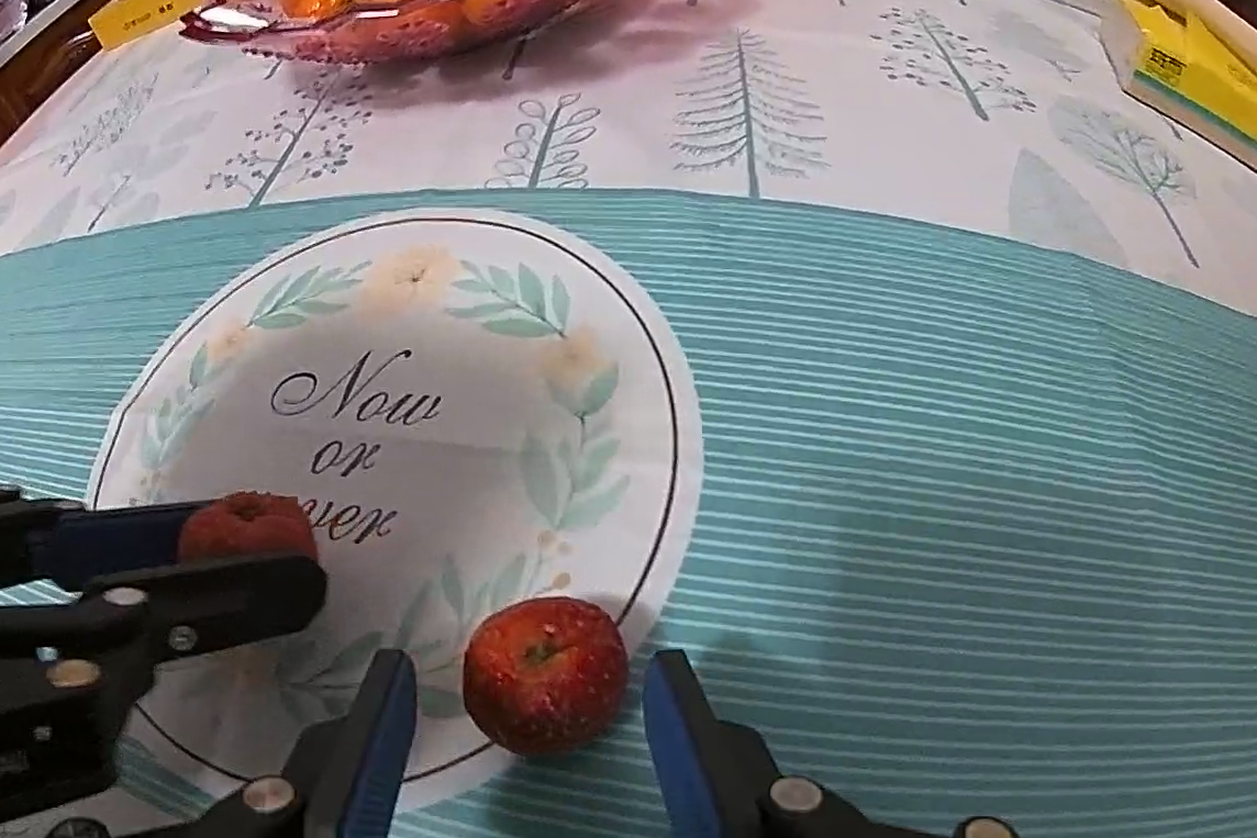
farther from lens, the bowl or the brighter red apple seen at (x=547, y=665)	the bowl
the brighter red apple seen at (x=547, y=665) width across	3.3 cm
